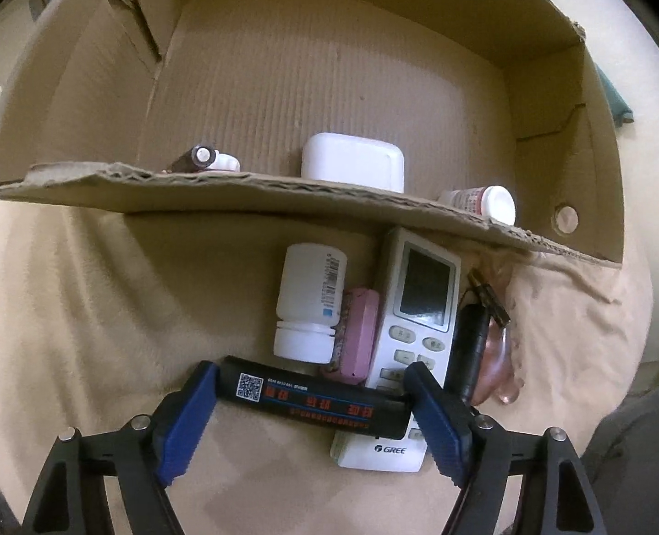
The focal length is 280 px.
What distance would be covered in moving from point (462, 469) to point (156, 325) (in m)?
0.130

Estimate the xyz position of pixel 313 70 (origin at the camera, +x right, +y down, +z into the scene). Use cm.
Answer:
(-0.8, -12.5, 14.6)

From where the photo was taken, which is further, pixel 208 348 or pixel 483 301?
pixel 483 301

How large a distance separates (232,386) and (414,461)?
95 millimetres

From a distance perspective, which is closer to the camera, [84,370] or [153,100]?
[84,370]

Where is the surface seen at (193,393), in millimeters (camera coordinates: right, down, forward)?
(-46, 42, 81)

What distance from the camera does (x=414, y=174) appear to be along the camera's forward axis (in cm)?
16.9

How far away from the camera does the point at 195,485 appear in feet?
0.305

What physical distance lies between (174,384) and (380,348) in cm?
9.3

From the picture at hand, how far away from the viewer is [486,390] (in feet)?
0.489

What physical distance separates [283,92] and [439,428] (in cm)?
18.0

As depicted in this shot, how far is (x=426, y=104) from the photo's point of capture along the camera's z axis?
0.171 m

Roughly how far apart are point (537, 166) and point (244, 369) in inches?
10.69

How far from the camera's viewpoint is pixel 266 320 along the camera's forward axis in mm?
123

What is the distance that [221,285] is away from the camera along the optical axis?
0.120 m

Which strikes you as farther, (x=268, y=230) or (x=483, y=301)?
(x=483, y=301)

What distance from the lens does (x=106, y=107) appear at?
0.111 m

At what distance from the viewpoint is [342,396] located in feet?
0.329

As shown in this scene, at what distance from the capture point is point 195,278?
117 millimetres

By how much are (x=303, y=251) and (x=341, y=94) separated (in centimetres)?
11.2

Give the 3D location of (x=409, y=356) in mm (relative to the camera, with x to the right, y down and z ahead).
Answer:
(36, 39, 118)
